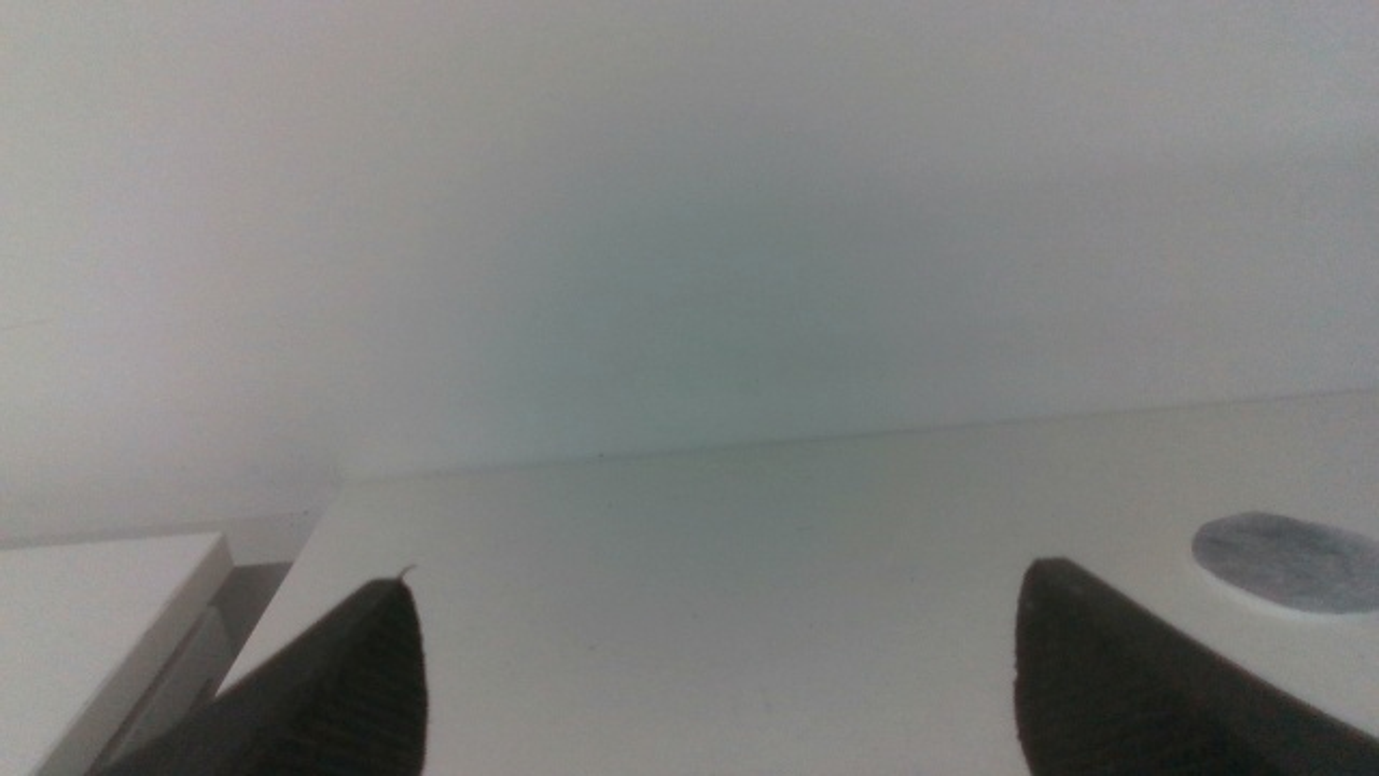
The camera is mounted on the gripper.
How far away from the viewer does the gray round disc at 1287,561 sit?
479 mm
